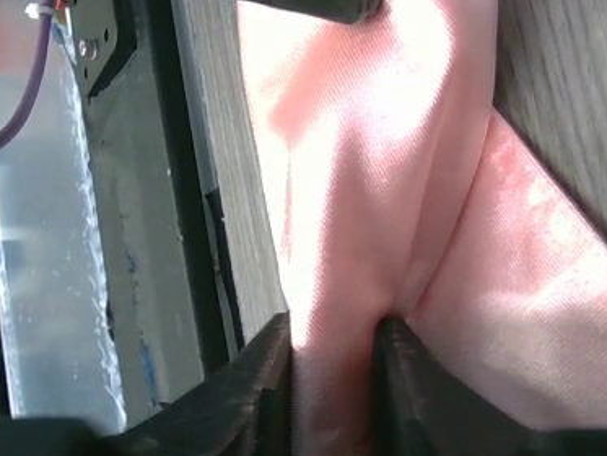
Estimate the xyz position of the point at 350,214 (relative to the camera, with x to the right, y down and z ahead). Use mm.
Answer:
(9, -2, 115)

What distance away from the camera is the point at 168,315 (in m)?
0.283

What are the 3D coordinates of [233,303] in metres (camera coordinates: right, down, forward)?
(-0.028, 0.031, 0.259)

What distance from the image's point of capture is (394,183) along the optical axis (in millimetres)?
114

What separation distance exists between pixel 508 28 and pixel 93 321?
0.322 meters

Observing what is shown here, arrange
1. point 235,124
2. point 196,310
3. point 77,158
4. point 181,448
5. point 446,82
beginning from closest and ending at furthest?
point 181,448
point 446,82
point 235,124
point 196,310
point 77,158

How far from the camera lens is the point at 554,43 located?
0.365 ft

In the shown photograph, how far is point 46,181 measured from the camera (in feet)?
1.523

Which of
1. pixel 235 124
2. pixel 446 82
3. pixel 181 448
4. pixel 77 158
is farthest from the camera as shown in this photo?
pixel 77 158

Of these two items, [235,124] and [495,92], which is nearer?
[495,92]

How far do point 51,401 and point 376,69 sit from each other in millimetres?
483

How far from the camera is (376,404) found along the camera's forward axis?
0.398ft

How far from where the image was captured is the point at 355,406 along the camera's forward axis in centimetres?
12.4

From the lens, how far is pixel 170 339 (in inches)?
11.15

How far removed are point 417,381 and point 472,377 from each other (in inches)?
1.32

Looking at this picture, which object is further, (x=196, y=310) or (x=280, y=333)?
(x=196, y=310)

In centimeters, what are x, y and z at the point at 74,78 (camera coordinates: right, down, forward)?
(-13.0, -8.5, 37.8)

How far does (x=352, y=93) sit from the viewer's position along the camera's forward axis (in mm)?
115

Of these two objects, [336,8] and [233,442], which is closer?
[233,442]

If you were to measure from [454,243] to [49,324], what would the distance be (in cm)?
43.8

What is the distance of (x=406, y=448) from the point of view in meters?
0.092

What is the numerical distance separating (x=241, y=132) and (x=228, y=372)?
0.409ft

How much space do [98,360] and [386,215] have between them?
1.000ft
